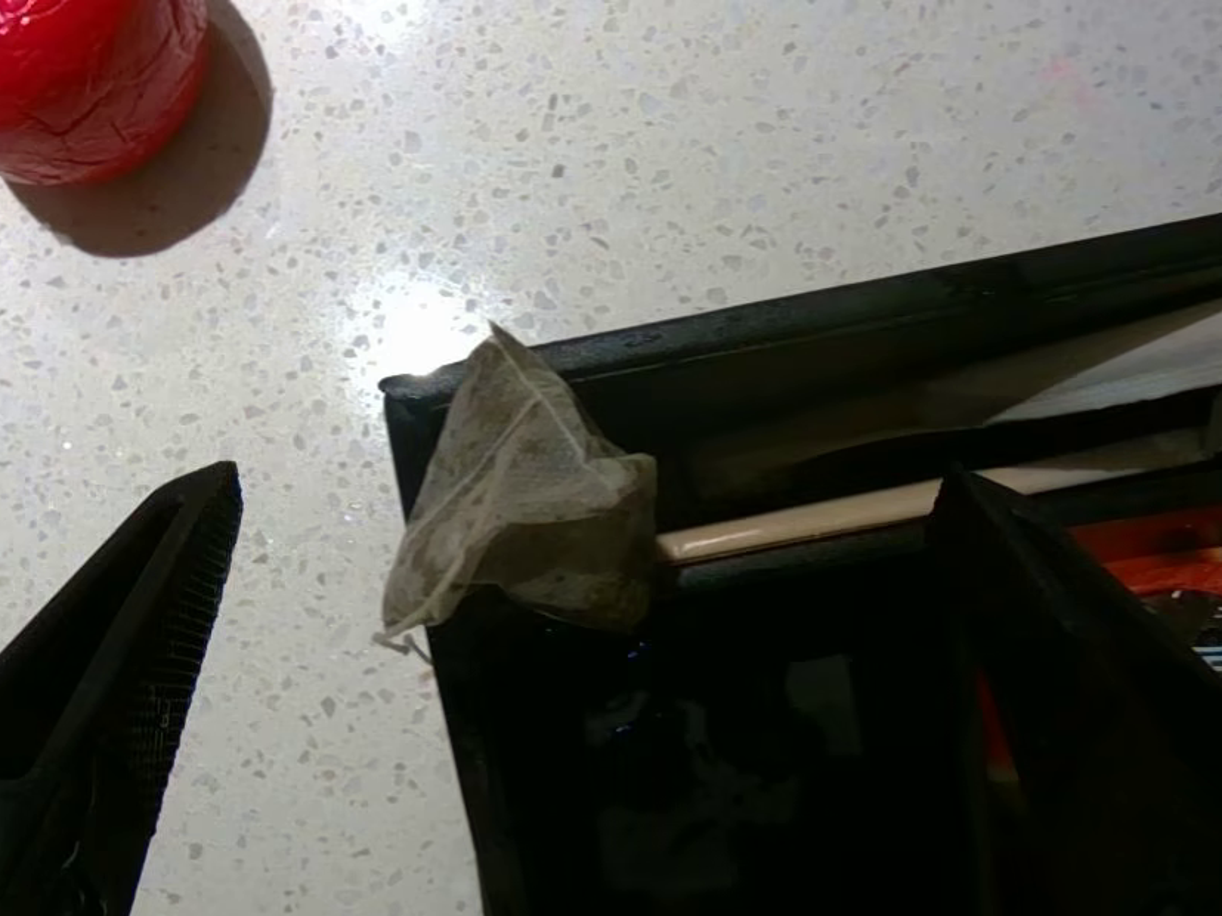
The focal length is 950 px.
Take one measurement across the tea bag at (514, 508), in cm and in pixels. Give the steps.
True size ≈ 3.5 cm
Edge pixels: (426, 476), (652, 560)
Size in the image = √((652 - 426)² + (560 - 476)²) = 241 px
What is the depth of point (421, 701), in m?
0.236
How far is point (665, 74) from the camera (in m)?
0.230
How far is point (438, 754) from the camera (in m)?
0.235
